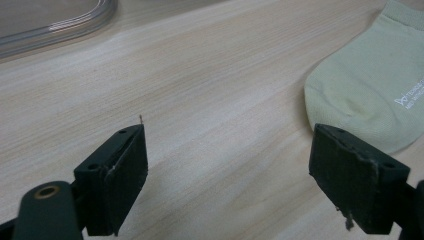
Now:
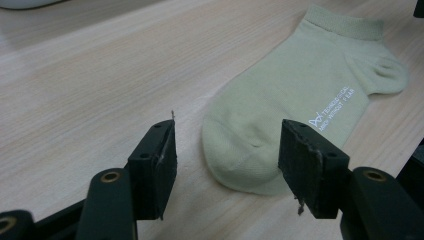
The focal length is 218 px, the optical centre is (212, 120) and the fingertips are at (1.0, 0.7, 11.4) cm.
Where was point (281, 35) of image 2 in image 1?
[359, 27]
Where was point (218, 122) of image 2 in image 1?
[317, 91]
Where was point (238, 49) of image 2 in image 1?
[321, 37]
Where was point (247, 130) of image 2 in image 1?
[340, 102]
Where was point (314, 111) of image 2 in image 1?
[399, 92]
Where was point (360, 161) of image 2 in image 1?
out of view
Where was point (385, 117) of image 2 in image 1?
out of view
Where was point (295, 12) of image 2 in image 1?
[369, 9]
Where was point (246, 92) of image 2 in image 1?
[335, 71]
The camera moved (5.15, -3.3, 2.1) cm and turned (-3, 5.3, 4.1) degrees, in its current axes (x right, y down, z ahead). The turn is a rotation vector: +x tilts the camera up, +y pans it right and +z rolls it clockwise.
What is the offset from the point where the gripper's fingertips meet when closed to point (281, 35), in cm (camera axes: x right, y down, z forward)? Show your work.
In image 1: (359, 27)
Lens distortion: small
With the camera's turn undone = (359, 27) rotated by (3, -5.3, -4.1) degrees = (327, 9)
Disparity in x = 327 - 281 = 46 px
Pixels from centre = 327 - 212 = 115 px
Depth = (focal length × move right - pixels from centre × move ahead) / disparity = (218 × 5.15 - 115 × 2.1) / 46 = (1122.7 - 241.5) / 46 = 881.2 / 46 = 19.2 cm
Right of the camera = (x - centre x) × depth / focal length = (281 - 212) × 19.2 / 218 = 6.1 cm
Down from the camera = (y - centre y) × depth / focal length = (35 - 120) × 19.2 / 218 = -7.5 cm
From the fingertips = (right, down, depth) - fingertips = (6.1, -7.5, 19.2) - (1.0, 0.7, 11.4) = (5.1, -8.2, 7.8) cm
If I closed now, would that point be between the fingertips? no
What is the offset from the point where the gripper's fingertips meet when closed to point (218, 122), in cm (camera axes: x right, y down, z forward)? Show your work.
In image 1: (317, 91)
Lens distortion: small
With the camera's turn undone = (317, 91) rotated by (3, -5.3, -4.1) degrees = (291, 74)
Disparity in x = 291 - 218 = 73 px
Pixels from centre = 291 - 212 = 79 px
Depth = (focal length × move right - pixels from centre × move ahead) / disparity = (218 × 5.15 - 79 × 2.1) / 73 = (1122.7 - 165.9) / 73 = 956.8 / 73 = 13.1 cm
Right of the camera = (x - centre x) × depth / focal length = (218 - 212) × 13.1 / 218 = 0.4 cm
Down from the camera = (y - centre y) × depth / focal length = (122 - 120) × 13.1 / 218 = 0.1 cm
From the fingertips = (right, down, depth) - fingertips = (0.4, 0.1, 13.1) - (1.0, 0.7, 11.4) = (-0.6, -0.6, 1.7) cm
If I closed now, would that point be between the fingertips? no
